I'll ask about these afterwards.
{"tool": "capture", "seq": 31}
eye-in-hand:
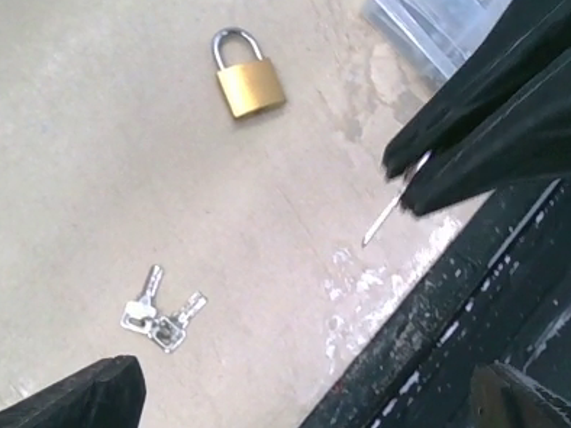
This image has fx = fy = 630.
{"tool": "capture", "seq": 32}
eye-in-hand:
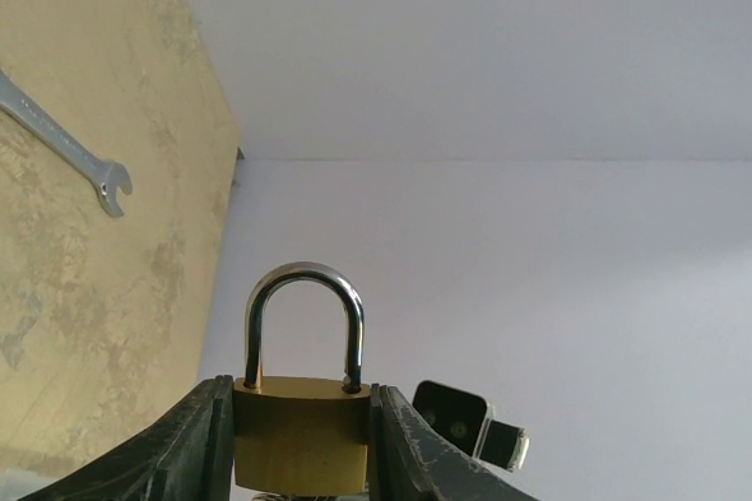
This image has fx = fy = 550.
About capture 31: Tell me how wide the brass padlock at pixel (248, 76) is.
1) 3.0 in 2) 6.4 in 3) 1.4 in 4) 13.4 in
3) 1.4 in
